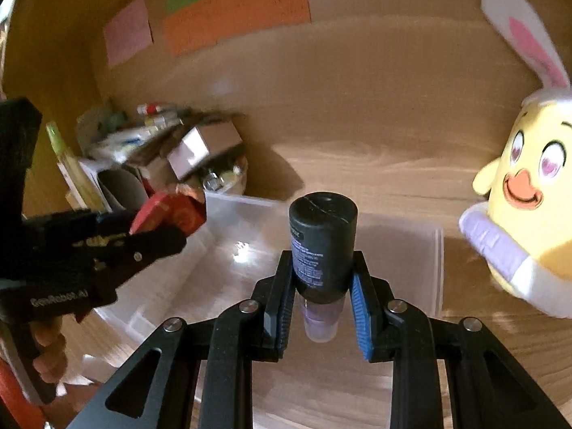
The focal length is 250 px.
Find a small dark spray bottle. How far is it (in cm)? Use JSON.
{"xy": [322, 245], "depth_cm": 8.7}
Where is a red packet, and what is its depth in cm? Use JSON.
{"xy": [168, 210], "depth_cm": 14.3}
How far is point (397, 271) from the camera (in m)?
0.213
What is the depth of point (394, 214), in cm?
28.6
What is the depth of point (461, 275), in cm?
20.6
